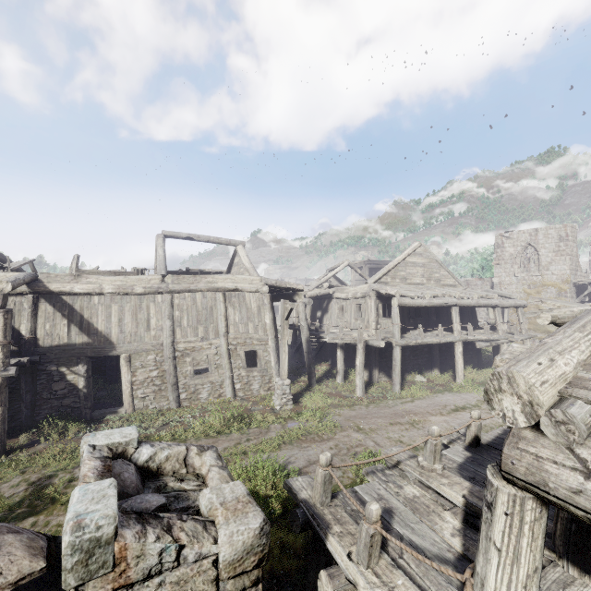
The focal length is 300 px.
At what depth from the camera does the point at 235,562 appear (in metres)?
2.38

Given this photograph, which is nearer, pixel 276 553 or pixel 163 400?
pixel 276 553

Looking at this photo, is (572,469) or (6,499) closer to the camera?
(572,469)

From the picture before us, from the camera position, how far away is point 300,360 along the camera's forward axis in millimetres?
22984

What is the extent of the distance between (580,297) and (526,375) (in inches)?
1301

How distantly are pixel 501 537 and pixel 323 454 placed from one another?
256 cm

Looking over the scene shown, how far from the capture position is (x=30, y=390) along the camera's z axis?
35.7ft

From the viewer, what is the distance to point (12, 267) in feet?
44.0

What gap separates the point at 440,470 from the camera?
17.3 ft

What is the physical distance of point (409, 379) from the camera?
1855 centimetres

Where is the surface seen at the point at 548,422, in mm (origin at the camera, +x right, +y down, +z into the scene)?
(1803, 906, 2109)

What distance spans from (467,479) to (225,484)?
444cm

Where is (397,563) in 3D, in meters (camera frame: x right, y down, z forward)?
(1.25, 3.29, 3.62)

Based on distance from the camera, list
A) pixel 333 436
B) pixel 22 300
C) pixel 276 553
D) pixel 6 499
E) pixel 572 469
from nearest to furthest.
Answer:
pixel 572 469 → pixel 276 553 → pixel 6 499 → pixel 333 436 → pixel 22 300

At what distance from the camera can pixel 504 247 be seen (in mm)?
30094

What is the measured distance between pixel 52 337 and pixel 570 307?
17.1m

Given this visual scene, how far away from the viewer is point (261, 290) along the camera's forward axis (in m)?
15.1

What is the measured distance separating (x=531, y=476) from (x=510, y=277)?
3405 cm

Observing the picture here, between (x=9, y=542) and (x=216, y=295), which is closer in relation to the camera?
(x=9, y=542)

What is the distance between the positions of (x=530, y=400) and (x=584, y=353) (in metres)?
0.83

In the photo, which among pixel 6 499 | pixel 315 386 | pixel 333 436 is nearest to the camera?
pixel 6 499

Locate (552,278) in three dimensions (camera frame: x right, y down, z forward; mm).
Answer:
(23376, -1553, 26859)

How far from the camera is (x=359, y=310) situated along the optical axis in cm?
1984
